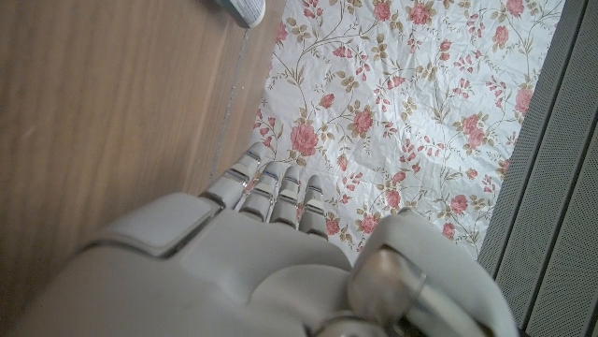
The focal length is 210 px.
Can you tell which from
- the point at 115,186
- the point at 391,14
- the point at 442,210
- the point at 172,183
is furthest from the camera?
the point at 442,210

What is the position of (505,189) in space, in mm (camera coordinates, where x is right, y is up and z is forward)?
(1189, -73, 1216)

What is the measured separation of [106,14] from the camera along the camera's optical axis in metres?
0.09

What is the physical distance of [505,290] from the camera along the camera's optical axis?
1160 millimetres

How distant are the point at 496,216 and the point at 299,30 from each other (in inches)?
57.28

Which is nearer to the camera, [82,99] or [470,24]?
[82,99]

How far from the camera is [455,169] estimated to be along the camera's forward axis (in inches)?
25.65

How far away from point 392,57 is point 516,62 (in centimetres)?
40.9

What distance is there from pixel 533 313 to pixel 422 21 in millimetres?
1389

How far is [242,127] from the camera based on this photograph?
16.48 inches

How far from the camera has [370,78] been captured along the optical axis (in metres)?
0.59

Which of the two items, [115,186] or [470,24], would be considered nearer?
[115,186]

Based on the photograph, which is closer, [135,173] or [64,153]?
[64,153]

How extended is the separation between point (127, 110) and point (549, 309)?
65.51 inches

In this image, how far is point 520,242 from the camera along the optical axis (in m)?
1.15

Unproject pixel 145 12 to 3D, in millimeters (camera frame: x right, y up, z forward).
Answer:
(-83, 80, 110)

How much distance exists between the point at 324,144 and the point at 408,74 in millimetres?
313

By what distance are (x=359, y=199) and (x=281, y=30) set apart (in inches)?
18.87

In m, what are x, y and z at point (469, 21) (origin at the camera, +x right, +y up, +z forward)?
(0.492, 0.421, 0.613)

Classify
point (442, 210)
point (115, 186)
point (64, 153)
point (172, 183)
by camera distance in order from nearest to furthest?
point (64, 153) → point (115, 186) → point (172, 183) → point (442, 210)

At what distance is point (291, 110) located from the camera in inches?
22.33

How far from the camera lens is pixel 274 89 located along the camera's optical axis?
55.4 cm

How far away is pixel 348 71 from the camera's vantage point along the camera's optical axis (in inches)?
22.92
